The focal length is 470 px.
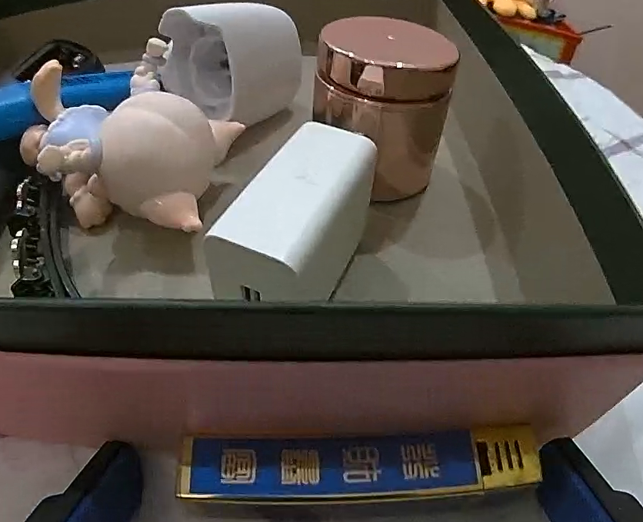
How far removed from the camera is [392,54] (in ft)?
0.431

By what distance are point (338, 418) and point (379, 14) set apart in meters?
0.229

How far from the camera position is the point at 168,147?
0.130 meters

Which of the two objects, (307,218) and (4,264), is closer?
(307,218)

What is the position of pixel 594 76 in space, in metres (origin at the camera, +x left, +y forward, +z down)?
(-0.776, 1.132, -0.553)

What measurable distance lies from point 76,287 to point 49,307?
7.9 centimetres

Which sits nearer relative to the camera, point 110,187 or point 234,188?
point 110,187

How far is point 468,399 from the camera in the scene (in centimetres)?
8.3

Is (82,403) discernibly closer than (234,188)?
Yes

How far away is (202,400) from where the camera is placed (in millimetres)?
80

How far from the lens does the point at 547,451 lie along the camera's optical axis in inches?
3.78

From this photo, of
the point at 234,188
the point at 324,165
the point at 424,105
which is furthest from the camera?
the point at 234,188

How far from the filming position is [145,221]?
15.3 cm

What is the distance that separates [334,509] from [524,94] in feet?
0.438

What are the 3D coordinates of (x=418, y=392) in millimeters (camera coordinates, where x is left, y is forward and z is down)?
(-17, 80, 23)

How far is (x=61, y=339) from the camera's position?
0.068 m

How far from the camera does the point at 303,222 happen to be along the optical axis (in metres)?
0.100

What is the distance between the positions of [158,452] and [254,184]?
6.7cm

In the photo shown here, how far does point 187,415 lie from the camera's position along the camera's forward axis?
8.5 centimetres

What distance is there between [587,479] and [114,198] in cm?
14.5

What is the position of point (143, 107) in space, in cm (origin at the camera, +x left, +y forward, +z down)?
(5.3, 13.0, -4.7)

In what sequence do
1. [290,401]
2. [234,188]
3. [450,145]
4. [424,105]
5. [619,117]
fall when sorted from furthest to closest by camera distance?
[619,117], [450,145], [234,188], [424,105], [290,401]

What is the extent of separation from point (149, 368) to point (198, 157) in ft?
0.270
